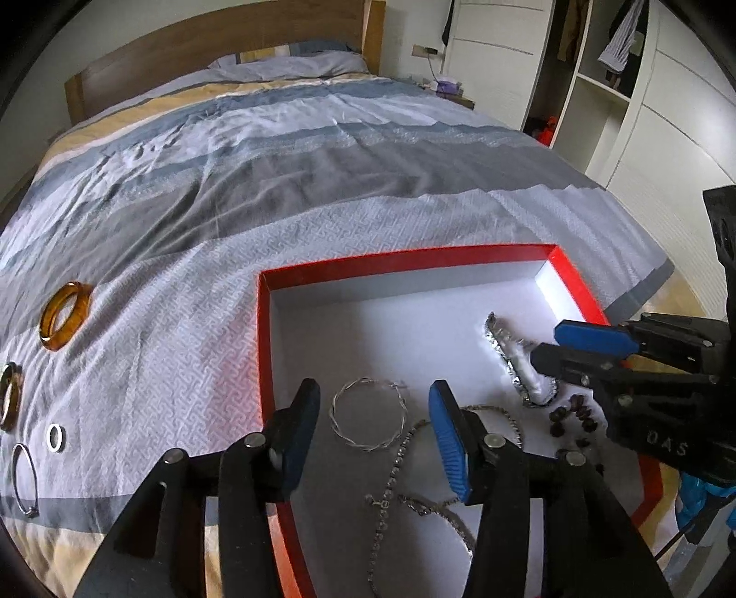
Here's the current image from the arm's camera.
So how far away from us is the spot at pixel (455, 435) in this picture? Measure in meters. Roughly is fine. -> 0.08 meters
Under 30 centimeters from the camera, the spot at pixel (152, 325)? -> yes
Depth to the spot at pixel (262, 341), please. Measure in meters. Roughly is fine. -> 0.12 meters
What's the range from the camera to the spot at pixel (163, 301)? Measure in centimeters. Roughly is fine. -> 17 centimeters
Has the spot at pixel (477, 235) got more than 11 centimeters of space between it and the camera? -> yes
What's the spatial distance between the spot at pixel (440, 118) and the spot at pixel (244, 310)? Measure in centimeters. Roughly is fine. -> 57 centimeters
